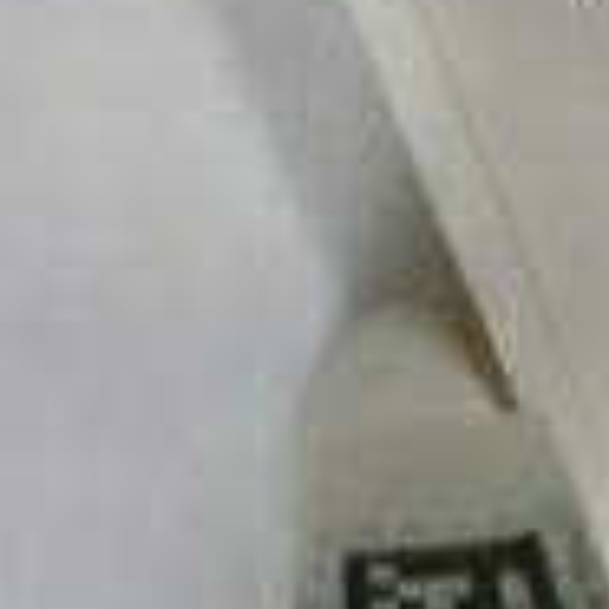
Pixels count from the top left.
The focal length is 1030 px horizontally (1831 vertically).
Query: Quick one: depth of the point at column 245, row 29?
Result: Estimated at 15.1 centimetres.
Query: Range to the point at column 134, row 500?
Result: About 15.8 centimetres.
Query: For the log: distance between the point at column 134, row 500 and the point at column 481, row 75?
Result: Estimated: 6.6 centimetres.
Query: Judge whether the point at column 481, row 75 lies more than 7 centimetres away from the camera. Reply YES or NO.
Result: YES
